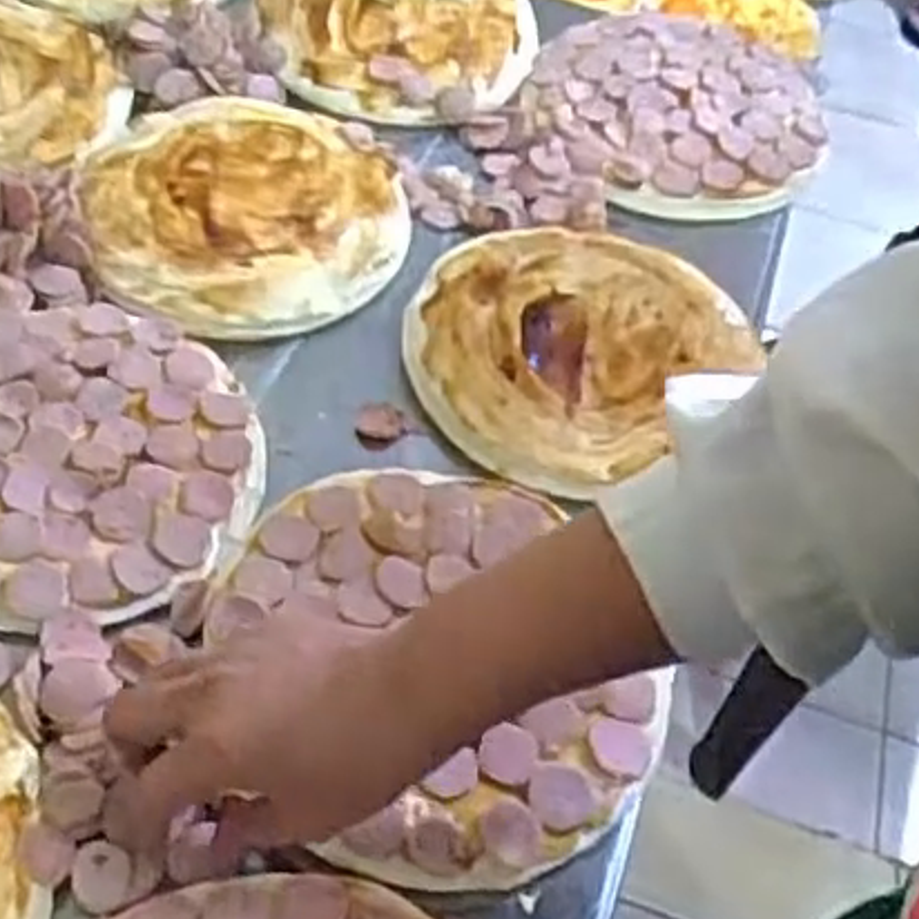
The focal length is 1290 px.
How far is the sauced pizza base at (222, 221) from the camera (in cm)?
77.2
